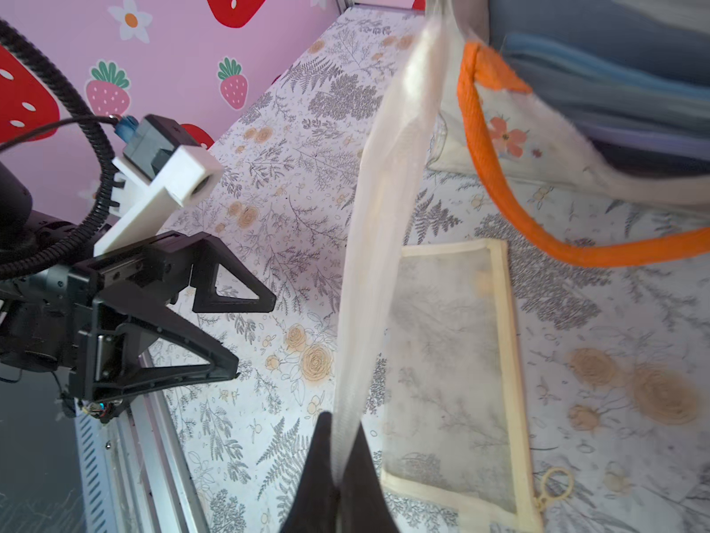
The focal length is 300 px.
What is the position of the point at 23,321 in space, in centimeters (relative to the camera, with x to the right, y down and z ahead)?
(-37.4, 5.8, 31.3)

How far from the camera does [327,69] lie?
0.585m

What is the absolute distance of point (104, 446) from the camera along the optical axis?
37.2cm

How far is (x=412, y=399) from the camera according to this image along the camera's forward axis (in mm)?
294

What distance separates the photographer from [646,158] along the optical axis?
0.229 meters

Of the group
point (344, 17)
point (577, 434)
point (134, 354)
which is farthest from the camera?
point (344, 17)

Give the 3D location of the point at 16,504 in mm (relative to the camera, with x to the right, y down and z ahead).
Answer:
(-461, 301, 380)

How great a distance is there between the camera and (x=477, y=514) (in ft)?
0.807

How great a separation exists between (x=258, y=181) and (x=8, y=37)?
0.384 metres

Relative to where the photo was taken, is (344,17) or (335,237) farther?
(344,17)

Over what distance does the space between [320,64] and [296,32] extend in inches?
6.00

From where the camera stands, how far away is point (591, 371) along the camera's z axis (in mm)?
262

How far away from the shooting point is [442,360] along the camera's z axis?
0.986ft

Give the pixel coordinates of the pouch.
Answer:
(384, 231)

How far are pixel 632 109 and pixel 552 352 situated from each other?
18.2cm

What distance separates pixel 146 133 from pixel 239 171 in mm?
395

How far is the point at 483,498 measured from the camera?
24.9 cm
